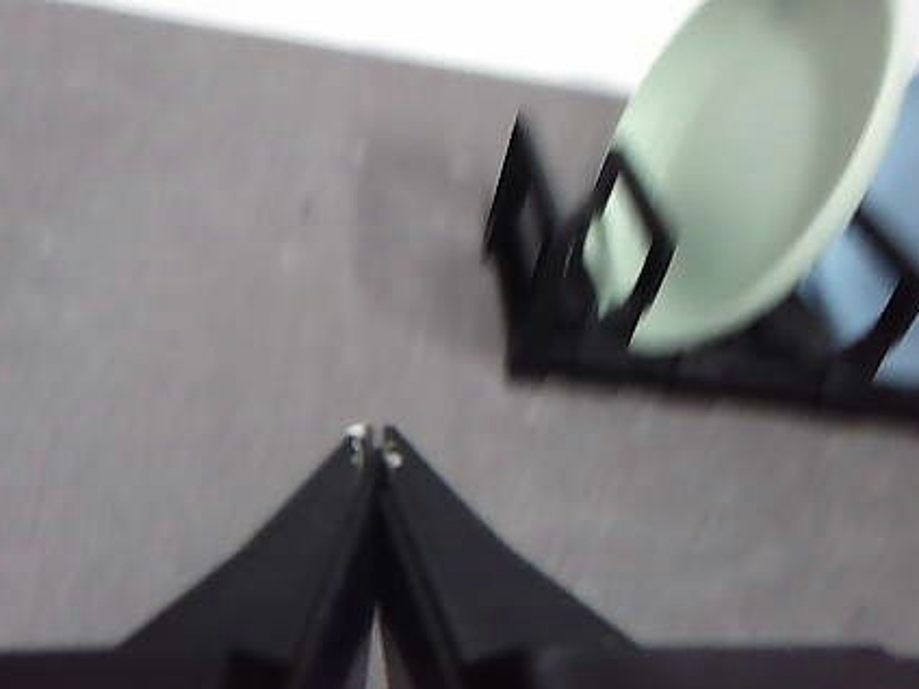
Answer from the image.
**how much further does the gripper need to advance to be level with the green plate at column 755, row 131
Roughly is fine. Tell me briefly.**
Roughly 352mm ahead of the tips.

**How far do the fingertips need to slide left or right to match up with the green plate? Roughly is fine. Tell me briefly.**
Best guess: 183mm right.

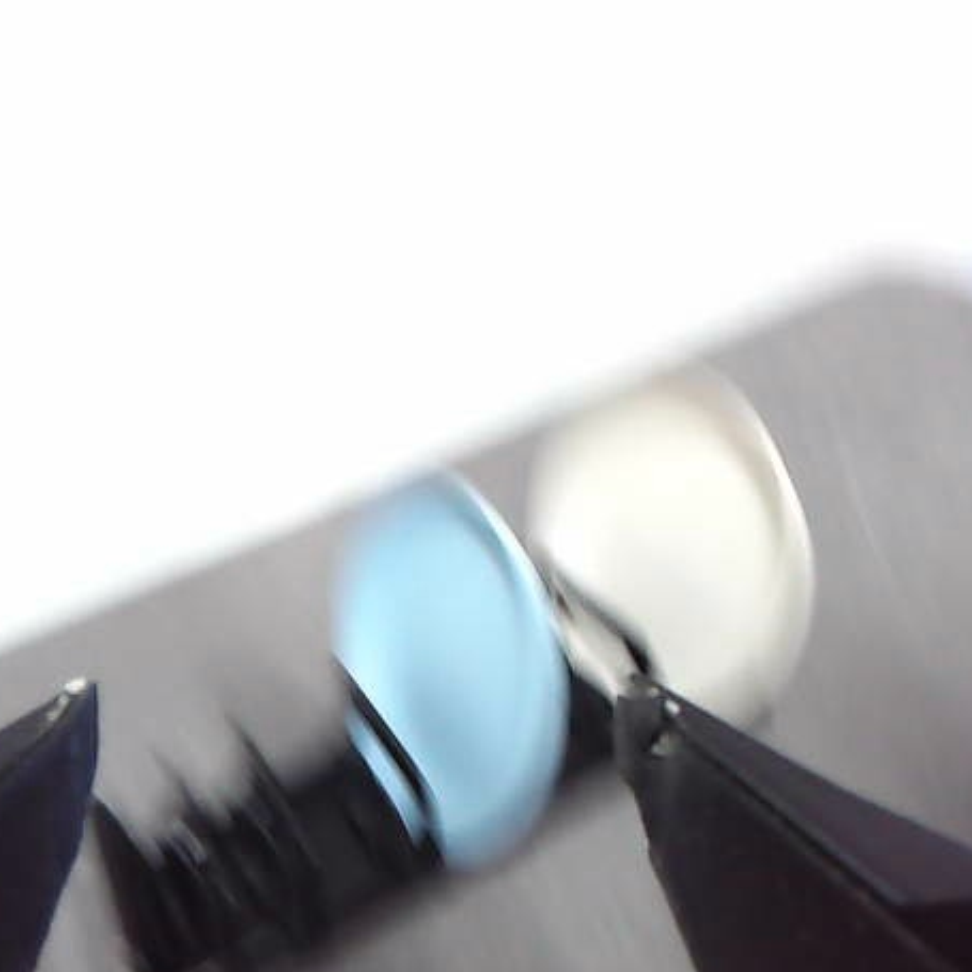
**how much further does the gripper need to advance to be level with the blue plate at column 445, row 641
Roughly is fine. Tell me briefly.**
Roughly 396mm ahead of the tips.

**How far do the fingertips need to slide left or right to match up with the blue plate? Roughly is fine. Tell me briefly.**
Best guess: 51mm right.

